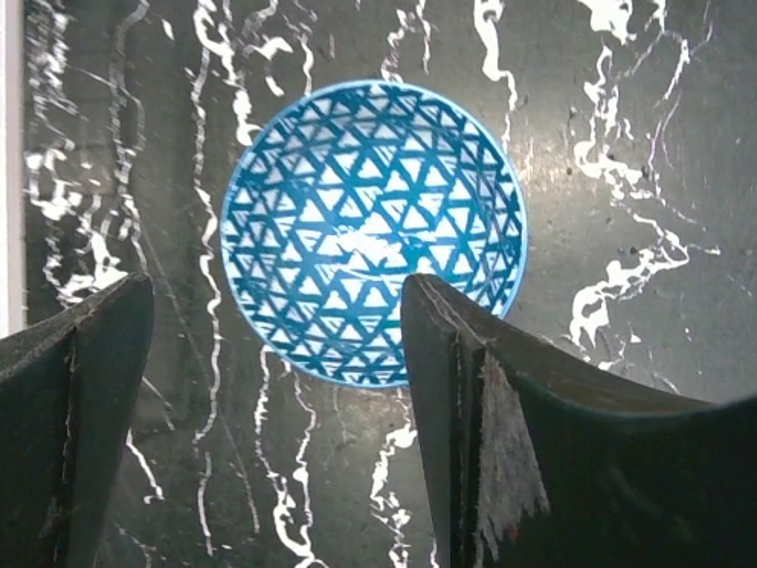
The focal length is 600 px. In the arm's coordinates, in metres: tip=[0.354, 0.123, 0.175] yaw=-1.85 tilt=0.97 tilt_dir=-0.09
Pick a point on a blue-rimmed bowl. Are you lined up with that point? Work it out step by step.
Blue-rimmed bowl: pixel (374, 183)
Going straight down, the gripper lands at: (358, 272)
Gap right in the picture ≈ 0.007 m
Gap up in the picture ≈ 0.040 m
Picture right, in the arm's axes = (cos(yaw), sin(yaw)) = (cos(-1.85), sin(-1.85)) = (-0.276, -0.961)
Picture up, in the arm's axes = (-sin(yaw), cos(yaw)) = (0.961, -0.276)
Move = gap right × picture right + gap up × picture up = 0.007 × (-0.276, -0.961) + 0.040 × (0.961, -0.276) = (0.037, -0.018) m
Goal = tip + move = (0.354, 0.123) + (0.037, -0.018) = (0.391, 0.105) m
Length of the move = √(0.037² + (-0.018)²) = 0.041 m
Lined up (within 0.02 m)? 0.041 ≥ 0.02, so no
